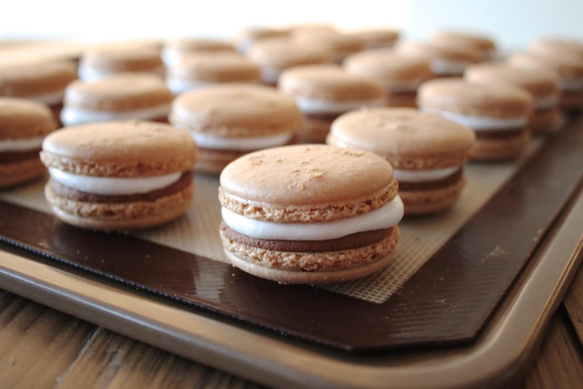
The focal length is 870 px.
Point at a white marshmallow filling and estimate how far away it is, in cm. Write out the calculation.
Pixel: (317, 229)
Edges: (229, 227), (401, 217)
Size in pixels = sqrt((401 - 229)**2 + (227 - 217)**2) = 172 px
True size ~ 4.3 cm
Depth = focal length * true size / size in pixels = 870 * 4.3 / 172 = 21.8 cm
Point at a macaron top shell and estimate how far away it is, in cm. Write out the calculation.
Pixel: (307, 183)
Edges: (221, 185), (392, 179)
Size in pixels = sqrt((392 - 221)**2 + (185 - 179)**2) = 171 px
True size ~ 4.3 cm
Depth = focal length * true size / size in pixels = 870 * 4.3 / 171 = 21.9 cm
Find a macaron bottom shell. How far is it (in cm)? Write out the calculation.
Pixel: (319, 274)
Edges: (232, 263), (389, 260)
Size in pixels = sqrt((389 - 232)**2 + (263 - 260)**2) = 157 px
True size ~ 3.9 cm
Depth = focal length * true size / size in pixels = 870 * 3.9 / 157 = 21.6 cm
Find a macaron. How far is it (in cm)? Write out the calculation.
Pixel: (310, 213)
Edges: (222, 213), (402, 215)
Size in pixels = sqrt((402 - 222)**2 + (215 - 213)**2) = 180 px
True size ~ 4.5 cm
Depth = focal length * true size / size in pixels = 870 * 4.5 / 180 = 21.8 cm
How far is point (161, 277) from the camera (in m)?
0.222
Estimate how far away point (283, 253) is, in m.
0.215
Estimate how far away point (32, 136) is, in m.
0.282
